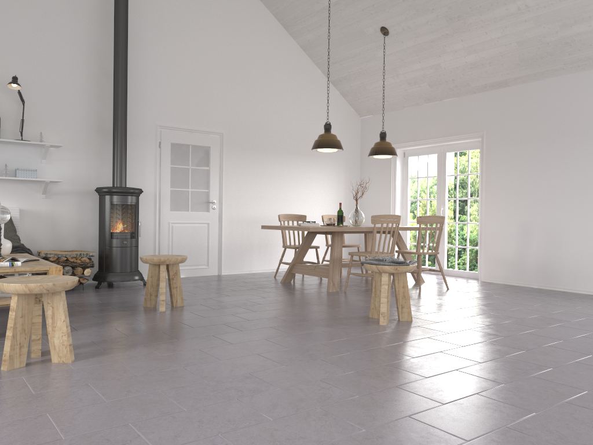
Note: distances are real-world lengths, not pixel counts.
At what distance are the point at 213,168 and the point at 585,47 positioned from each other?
4886 millimetres

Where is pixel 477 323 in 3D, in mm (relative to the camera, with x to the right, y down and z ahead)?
(1503, 834, 4265)

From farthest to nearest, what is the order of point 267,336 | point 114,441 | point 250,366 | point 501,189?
1. point 501,189
2. point 267,336
3. point 250,366
4. point 114,441

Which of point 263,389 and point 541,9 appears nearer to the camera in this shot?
point 263,389

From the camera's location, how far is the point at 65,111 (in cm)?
620

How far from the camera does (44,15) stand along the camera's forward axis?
604 cm

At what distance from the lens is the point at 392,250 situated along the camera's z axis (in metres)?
5.83

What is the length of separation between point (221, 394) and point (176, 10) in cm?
601

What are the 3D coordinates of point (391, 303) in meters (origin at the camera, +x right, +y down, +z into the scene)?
(0.96, 0.82, 5.20)

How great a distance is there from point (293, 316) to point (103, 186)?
11.2 feet

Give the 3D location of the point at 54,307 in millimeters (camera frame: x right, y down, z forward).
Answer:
(-1395, 492, 2956)

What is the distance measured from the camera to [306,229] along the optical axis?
19.0ft

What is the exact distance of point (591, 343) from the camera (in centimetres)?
361

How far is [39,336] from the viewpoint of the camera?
10.0 feet

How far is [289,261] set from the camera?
324 inches

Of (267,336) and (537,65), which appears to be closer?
(267,336)

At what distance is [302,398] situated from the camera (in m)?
2.43

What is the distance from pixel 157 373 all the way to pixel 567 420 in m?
2.00

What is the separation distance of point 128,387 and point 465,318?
2.99 meters

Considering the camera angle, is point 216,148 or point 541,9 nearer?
point 541,9

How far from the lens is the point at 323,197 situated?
28.3ft

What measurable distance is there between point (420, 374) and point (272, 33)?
6.45 meters

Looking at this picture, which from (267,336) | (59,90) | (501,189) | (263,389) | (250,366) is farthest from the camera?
(501,189)
